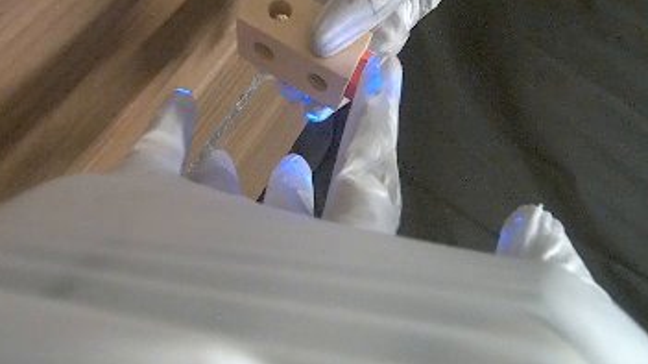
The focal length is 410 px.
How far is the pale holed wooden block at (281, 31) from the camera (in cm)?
17.9
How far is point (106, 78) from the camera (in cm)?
23.8
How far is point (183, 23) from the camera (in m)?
0.278
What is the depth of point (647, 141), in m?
0.753
